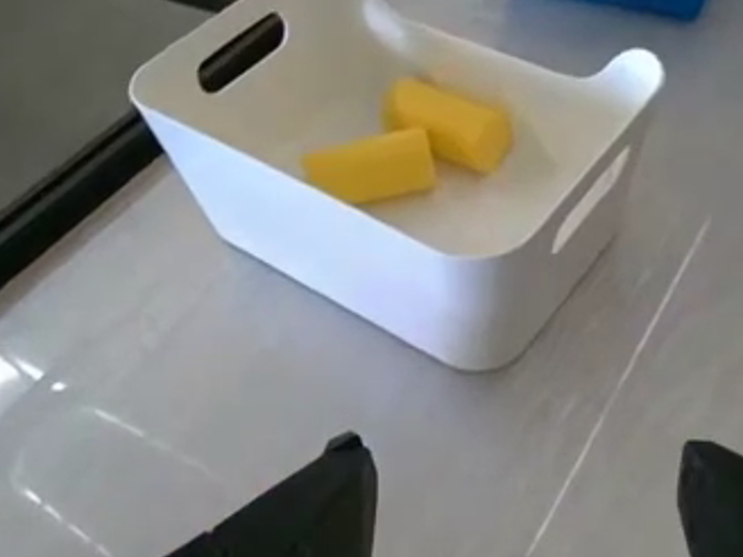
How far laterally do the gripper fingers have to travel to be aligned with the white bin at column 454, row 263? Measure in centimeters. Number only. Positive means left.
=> 1.4
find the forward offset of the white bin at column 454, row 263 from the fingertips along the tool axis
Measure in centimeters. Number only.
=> 14.8
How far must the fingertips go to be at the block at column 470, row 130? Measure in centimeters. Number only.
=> 27.6
